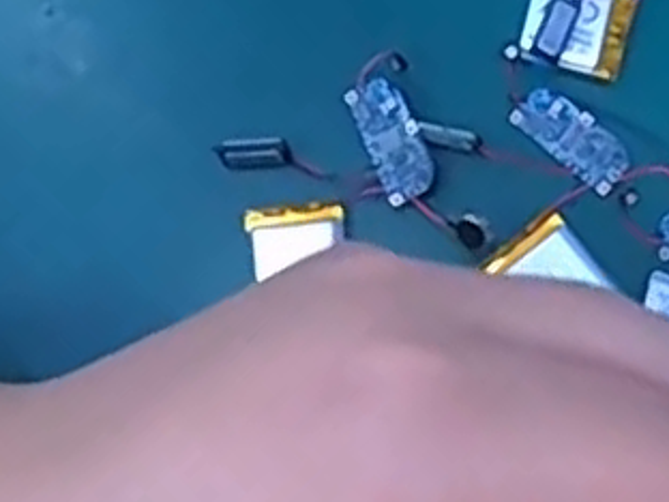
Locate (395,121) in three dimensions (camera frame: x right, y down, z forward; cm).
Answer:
(1.4, -2.9, 28.3)

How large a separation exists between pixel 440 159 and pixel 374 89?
2.1 cm

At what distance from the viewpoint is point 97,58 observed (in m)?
0.302

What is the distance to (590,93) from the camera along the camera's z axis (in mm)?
283

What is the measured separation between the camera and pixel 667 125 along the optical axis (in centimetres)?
28.1

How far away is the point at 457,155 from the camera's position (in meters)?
0.282

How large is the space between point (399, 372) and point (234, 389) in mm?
25

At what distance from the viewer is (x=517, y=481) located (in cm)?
16.0

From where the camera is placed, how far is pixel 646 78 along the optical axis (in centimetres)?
28.3

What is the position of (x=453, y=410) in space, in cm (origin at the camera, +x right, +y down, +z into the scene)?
(1.5, 2.0, 15.7)

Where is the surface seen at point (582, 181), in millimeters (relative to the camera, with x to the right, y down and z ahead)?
(56, -16, 281)

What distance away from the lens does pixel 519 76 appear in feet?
0.932

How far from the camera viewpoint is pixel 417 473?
0.514 feet

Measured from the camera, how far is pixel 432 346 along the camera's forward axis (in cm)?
15.9

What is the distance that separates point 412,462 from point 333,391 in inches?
0.52
